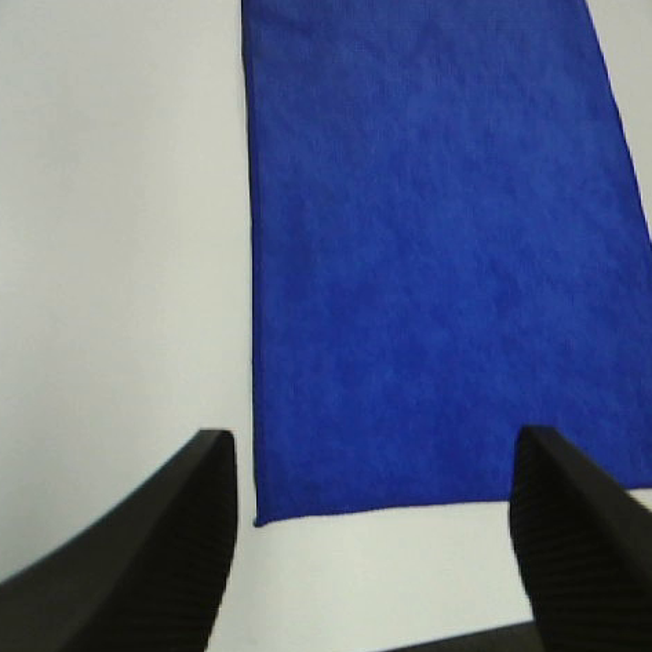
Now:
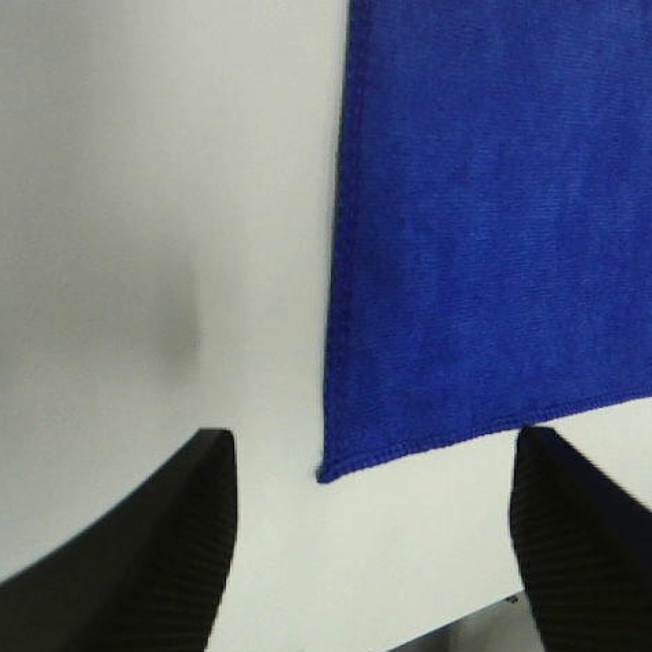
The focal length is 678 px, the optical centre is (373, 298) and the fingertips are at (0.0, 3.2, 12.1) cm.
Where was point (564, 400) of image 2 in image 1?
[415, 495]
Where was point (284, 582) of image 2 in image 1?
[238, 589]
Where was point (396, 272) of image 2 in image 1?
[287, 413]
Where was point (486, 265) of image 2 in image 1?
[342, 410]
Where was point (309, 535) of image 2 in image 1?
[251, 561]
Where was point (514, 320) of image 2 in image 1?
[368, 442]
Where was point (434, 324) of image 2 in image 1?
[315, 441]
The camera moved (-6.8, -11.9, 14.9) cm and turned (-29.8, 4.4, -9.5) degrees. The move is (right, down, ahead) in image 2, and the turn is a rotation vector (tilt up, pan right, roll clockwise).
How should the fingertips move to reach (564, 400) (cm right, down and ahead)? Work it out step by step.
Match in image 1: (415, 495)
Lens distortion: small
With the camera's turn undone = (415, 495) rotated by (29.8, -4.4, 9.5) degrees = (359, 135)
Parallax in y = 135 - 400 = -265 px
Pixels from centre = 135 - 298 = -163 px
Depth = (focal length · move down - pixels from centre · move ahead) / parallax = (678 · (-11.9) - (-163) · 14.9) / (-265) = (-8068.2 - (-2428.7)) / (-265) = -5639.5 / (-265) = 21.3 cm
Right of the camera = (x - centre x) · depth / focal length = (564 - 373) · 21.3 / 678 = 6.0 cm
Down from the camera = (y - centre y) · depth / focal length = (400 - 298) · 21.3 / 678 = 3.2 cm
From the fingertips = (right, down, depth) - fingertips = (6.0, 3.2, 21.3) - (0.0, 3.2, 12.1) = (6.0, 0.0, 9.2) cm
Would closing now pinch that exact spot? no
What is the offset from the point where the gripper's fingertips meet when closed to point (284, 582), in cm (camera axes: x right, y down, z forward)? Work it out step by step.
Match in image 1: (238, 589)
Lens distortion: small
With the camera's turn undone = (238, 589) rotated by (29.8, -4.4, 9.5) degrees = (178, 194)
Parallax in y = 194 - 582 = -388 px
Pixels from centre = 194 - 298 = -104 px
Depth = (focal length · move down - pixels from centre · move ahead) / parallax = (678 · (-11.9) - (-104) · 14.9) / (-388) = (-8068.2 - (-1549.6)) / (-388) = -6518.6 / (-388) = 16.8 cm
Right of the camera = (x - centre x) · depth / focal length = (284 - 373) · 16.8 / 678 = -2.2 cm
Down from the camera = (y - centre y) · depth / focal length = (582 - 298) · 16.8 / 678 = 7.0 cm
From the fingertips = (right, down, depth) - fingertips = (-2.2, 7.0, 16.8) - (0.0, 3.2, 12.1) = (-2.2, 3.8, 4.7) cm
Would closing now pinch that exact spot? no
